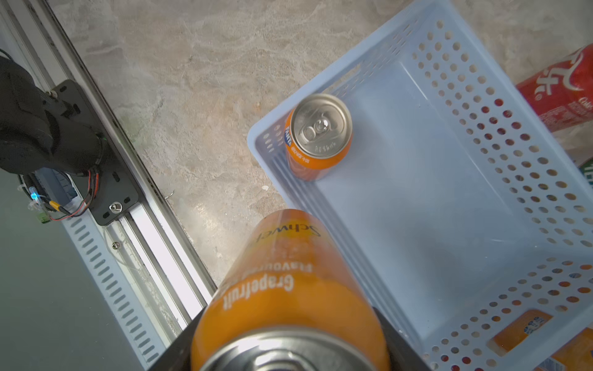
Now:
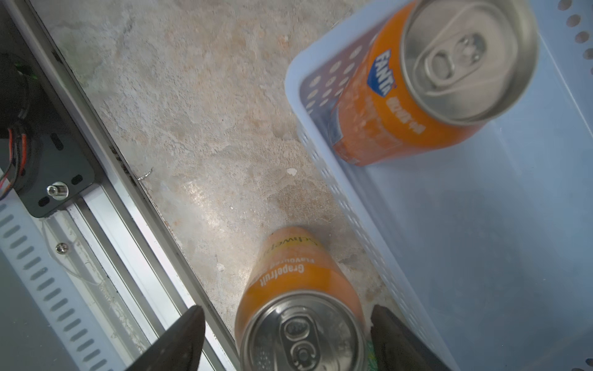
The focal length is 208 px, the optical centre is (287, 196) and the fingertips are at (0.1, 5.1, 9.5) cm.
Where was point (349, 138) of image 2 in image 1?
[292, 166]
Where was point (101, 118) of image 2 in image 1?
[142, 161]
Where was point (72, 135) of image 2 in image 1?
[125, 172]
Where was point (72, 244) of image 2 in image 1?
[122, 242]
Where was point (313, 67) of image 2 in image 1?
[261, 131]
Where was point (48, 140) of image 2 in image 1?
[111, 176]
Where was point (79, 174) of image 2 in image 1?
[128, 196]
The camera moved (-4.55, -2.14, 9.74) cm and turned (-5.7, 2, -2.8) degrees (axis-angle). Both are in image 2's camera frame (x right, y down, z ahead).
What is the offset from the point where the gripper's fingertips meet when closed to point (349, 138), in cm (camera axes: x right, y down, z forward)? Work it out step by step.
Same point in image 1: (292, 166)
Lens distortion: small
With the camera's turn undone = (292, 166) rotated by (5.7, -2, 2.8) degrees = (287, 145)
Disparity in x = 287 - 349 = -62 px
Pixels from centre = 287 - 287 = 0 px
Depth = (focal length * move right - pixels from centre * move ahead) / disparity = (208 * (-4.55) - 0 * 9.74) / (-62) = (-946.4 - 0) / (-62) = -946.4 / (-62) = 15.3 cm
Right of the camera: about 4.6 cm
Down from the camera: about -4.0 cm
From the fingertips = (right, down, depth) - fingertips = (4.6, -4.0, 15.3) - (0.1, 5.1, 9.5) = (4.5, -9.1, 5.8) cm
Would closing now pinch that exact spot? no
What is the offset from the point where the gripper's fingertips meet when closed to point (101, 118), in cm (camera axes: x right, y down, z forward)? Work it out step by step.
Same point in image 1: (142, 161)
Lens distortion: small
With the camera's turn undone = (142, 161) rotated by (5.7, -2, 2.8) degrees = (130, 130)
Disparity in x = 130 - 101 = 29 px
Pixels from centre = 130 - 287 = -157 px
Depth = (focal length * move right - pixels from centre * move ahead) / disparity = (208 * (-4.55) - (-157) * 9.74) / 29 = (-946.4 - (-1529.18)) / 29 = 582.78 / 29 = 20.1 cm
Right of the camera: about -18.0 cm
Down from the camera: about -7.0 cm
From the fingertips = (right, down, depth) - fingertips = (-18.0, -7.0, 20.1) - (0.1, 5.1, 9.5) = (-18.1, -12.1, 10.6) cm
Would closing now pinch that exact spot? no
